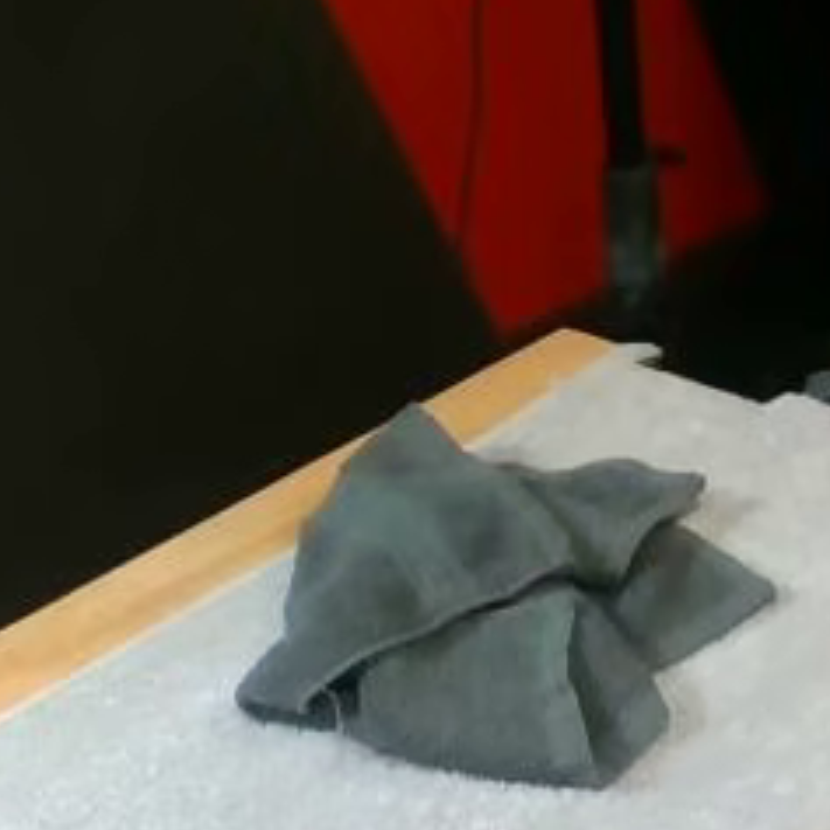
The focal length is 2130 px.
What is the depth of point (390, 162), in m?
1.550
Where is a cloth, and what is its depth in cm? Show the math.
Pixel: (481, 611)
Opposite edges: (300, 556), (688, 651)
Size in pixels = sqrt((688 - 300)^2 + (651 - 556)^2) = 399 px
True size: about 14.9 cm
Distance = focal length * true size / size in pixels = 2130 * 14.9 / 399 = 79.5 cm
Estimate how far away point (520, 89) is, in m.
1.623
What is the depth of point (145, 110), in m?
1.375
